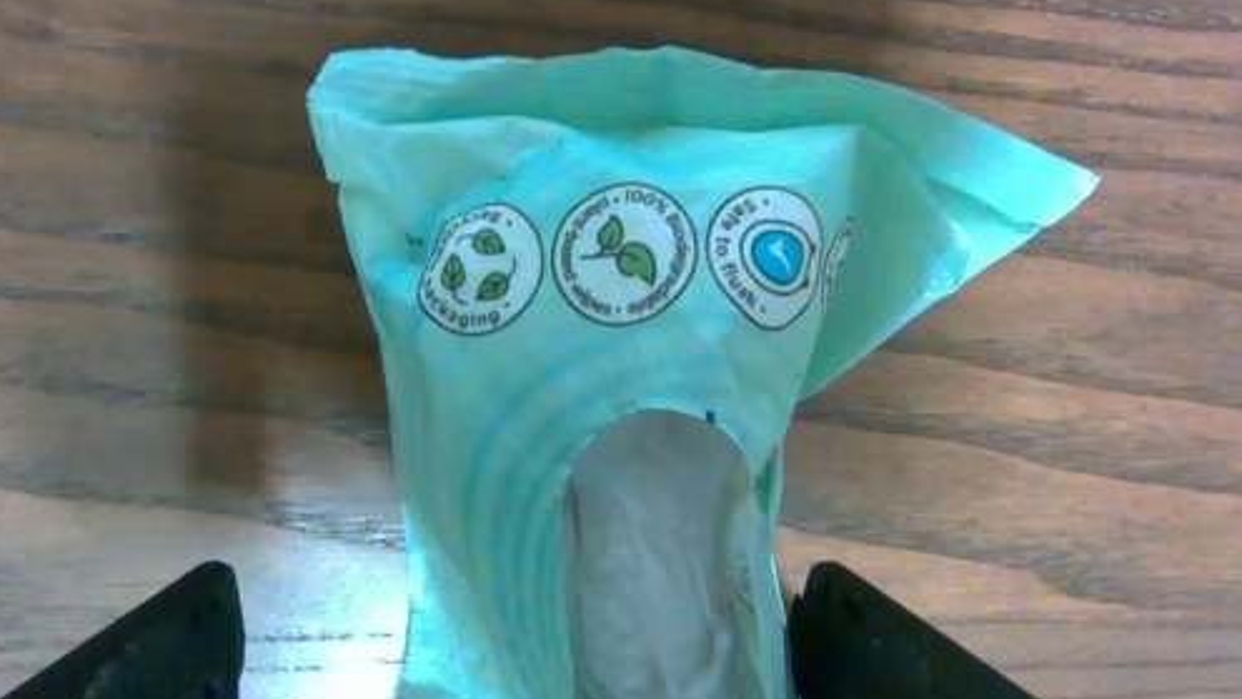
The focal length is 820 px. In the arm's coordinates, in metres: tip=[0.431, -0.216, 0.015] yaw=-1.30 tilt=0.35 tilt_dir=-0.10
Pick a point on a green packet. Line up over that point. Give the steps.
Green packet: at (659, 224)
Going straight down, the gripper lands at: (503, 612)
Error right in the picture ≈ 0.014 m
Error up in the picture ≈ 0.045 m
Picture right, in the arm's axes = (cos(yaw), sin(yaw)) = (cos(-1.30), sin(-1.30)) = (0.267, -0.964)
Picture up, in the arm's axes = (-sin(yaw), cos(yaw)) = (0.964, 0.267)
Move = error right × picture right + error up × picture up = 0.014 × (0.267, -0.964) + 0.045 × (0.964, 0.267) = (0.047, -0.001) m
Target = tip + move = (0.431, -0.216) + (0.047, -0.001) = (0.478, -0.217) m
Length of the move = √(0.047² + (-0.001)²) = 0.047 m
Lined up before moving (within 0.02 m)? 0.047 ≥ 0.02, so no
